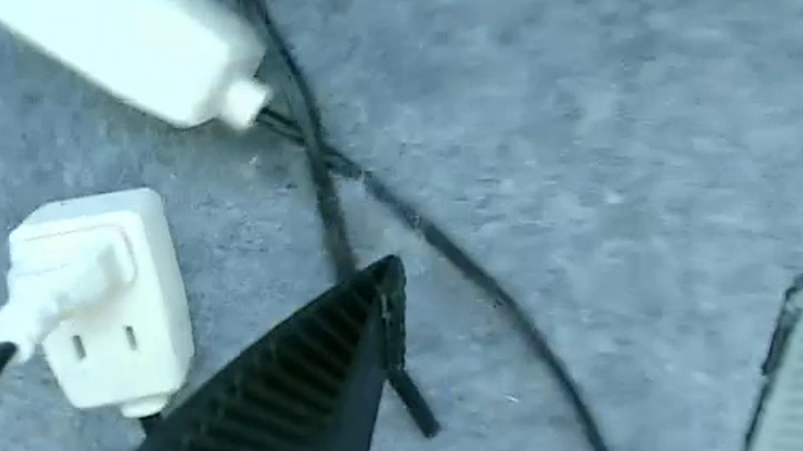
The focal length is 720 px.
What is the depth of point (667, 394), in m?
0.18
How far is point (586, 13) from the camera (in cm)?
15.1
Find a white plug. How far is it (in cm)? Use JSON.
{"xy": [95, 280], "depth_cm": 15.7}
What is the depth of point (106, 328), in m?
0.17
